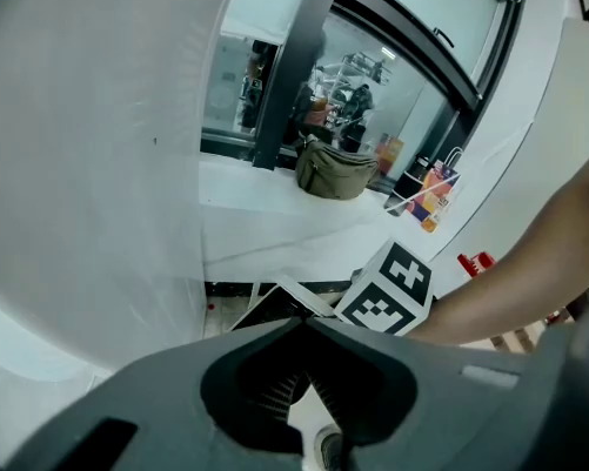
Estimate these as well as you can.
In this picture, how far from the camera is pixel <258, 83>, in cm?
50.4
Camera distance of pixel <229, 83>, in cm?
51.3
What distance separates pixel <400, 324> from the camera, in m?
0.133
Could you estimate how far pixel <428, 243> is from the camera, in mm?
700
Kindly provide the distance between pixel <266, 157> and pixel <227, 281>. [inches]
16.7
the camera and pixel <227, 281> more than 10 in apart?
yes
